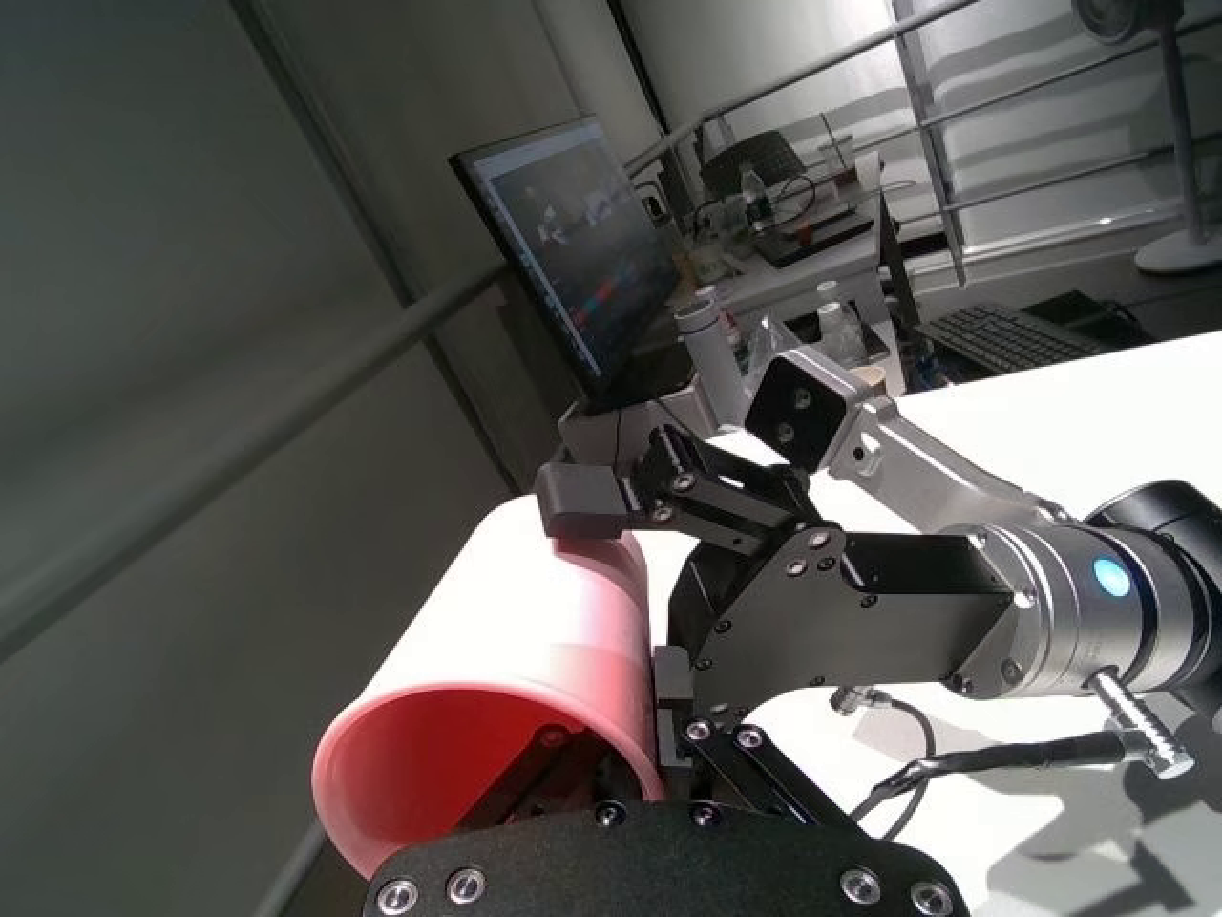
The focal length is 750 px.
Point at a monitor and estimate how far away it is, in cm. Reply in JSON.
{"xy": [554, 195], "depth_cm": 113.7}
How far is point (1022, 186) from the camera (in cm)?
268.0
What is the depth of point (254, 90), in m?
1.18
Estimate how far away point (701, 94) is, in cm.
300.9
